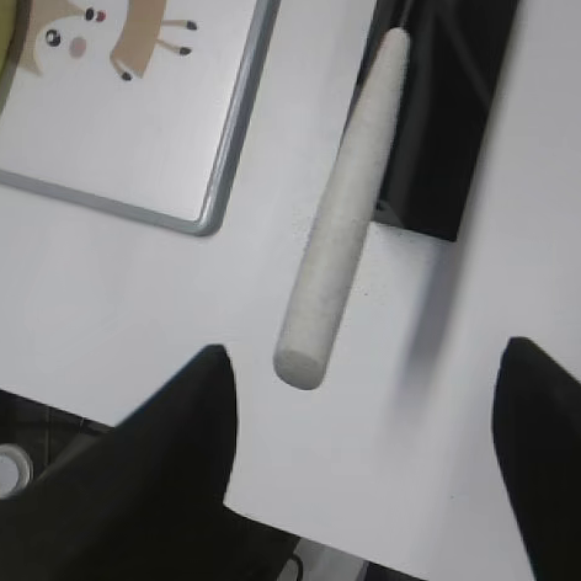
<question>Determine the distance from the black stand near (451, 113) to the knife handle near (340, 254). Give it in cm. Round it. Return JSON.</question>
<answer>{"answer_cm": 17}</answer>
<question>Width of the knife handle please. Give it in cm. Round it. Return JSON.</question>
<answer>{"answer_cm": 2}</answer>
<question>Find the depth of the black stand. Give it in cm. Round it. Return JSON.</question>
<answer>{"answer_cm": 34}</answer>
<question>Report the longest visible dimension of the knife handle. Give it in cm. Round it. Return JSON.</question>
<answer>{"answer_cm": 13}</answer>
